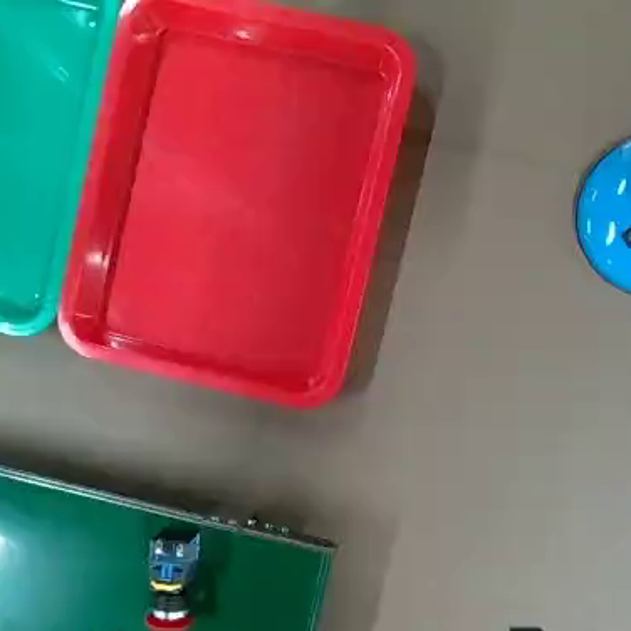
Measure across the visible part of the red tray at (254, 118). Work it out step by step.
Physical size: about 26.0 cm
Edge pixels: (91, 159), (378, 227)
Size in the image = sqrt((378 - 91)^2 + (227 - 159)^2) = 295 px
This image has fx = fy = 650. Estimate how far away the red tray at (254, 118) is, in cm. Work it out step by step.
Distance from the camera = focal length * physical size / size in the image = 650 * 26.0 / 295 = 57.3 cm
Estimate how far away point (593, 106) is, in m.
0.569
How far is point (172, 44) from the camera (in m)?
0.584
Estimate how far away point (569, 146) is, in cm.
57.3
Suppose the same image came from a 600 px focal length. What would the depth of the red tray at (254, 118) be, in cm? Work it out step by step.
Distance from the camera = focal length * physical size / size in the image = 600 * 26.0 / 295 = 52.9 cm
